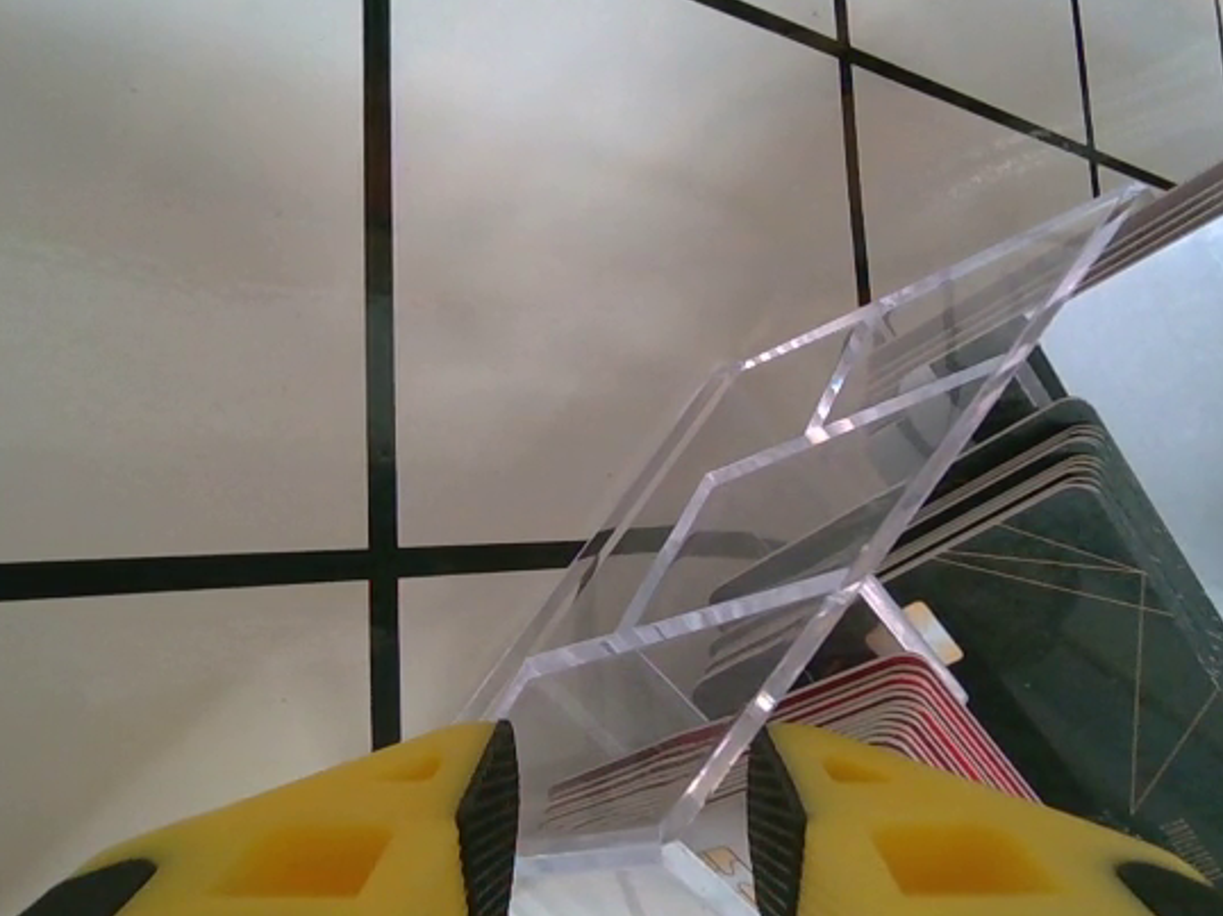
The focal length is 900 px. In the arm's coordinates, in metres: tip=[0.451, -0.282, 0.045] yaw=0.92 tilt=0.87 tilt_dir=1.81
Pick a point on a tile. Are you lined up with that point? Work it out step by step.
Tile: pixel (626, 219)
Spot straight below the gripper: (550, 747)
Gap right in the picture ~ 0.024 m
Gap up in the picture ~ 0.079 m
Picture right, in the arm's axes = (cos(yaw), sin(yaw)) = (cos(0.92), sin(0.92)) = (0.606, 0.796)
Picture up, in the arm's axes = (-sin(yaw), cos(yaw)) = (-0.796, 0.606)
Move = gap right * picture right + gap up * picture up = 0.024 * (0.606, 0.796) + 0.079 * (-0.796, 0.606) = (-0.048, 0.067) m
Goal = tip + move = (0.451, -0.282) + (-0.048, 0.067) = (0.403, -0.215) m
Length of the move = sqrt((-0.048)**2 + 0.067**2) = 0.082 m
Lined up (within 0.02 m)? 0.082 >= 0.02, so no
